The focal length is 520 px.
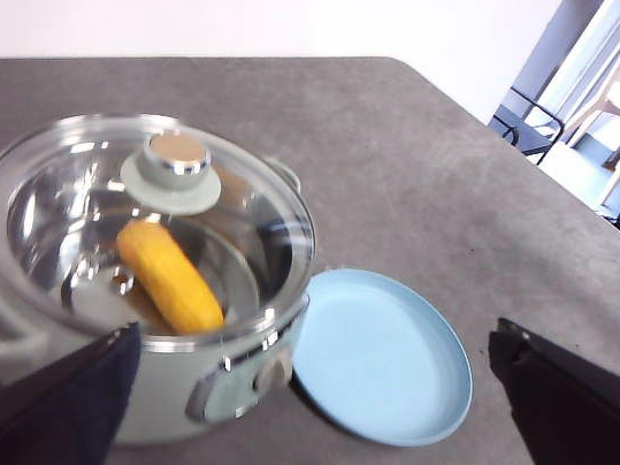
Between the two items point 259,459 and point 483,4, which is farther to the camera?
point 483,4

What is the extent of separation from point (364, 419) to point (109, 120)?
347mm

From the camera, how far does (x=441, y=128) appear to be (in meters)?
1.006

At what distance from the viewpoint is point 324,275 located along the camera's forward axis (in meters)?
0.574

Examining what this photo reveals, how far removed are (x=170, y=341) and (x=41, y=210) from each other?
0.586 ft

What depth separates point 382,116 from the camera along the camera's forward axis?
0.963 metres

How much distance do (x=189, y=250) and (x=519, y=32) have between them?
4.482ft

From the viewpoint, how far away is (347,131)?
87.8cm

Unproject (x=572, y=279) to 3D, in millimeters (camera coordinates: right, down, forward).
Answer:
(383, 68, 761)

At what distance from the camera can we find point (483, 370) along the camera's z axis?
0.572 metres

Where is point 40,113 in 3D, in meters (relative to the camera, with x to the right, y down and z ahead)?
(-0.334, -0.148, 0.657)

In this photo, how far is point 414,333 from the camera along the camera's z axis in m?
0.569

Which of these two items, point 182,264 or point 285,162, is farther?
point 285,162

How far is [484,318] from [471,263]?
0.098 metres

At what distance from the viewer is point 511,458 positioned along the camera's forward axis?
497 mm

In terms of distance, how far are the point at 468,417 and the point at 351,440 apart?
0.134 meters

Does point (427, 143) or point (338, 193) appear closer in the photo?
point (338, 193)

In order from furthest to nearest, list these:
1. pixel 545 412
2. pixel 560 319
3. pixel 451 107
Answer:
pixel 451 107 > pixel 560 319 > pixel 545 412

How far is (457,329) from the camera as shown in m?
0.607

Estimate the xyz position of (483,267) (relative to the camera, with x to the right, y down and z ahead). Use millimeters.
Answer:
(238, 48, 713)

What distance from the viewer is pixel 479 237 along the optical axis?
30.07 inches

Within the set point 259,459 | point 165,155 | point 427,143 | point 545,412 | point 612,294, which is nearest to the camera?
point 545,412

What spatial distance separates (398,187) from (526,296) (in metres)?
0.240
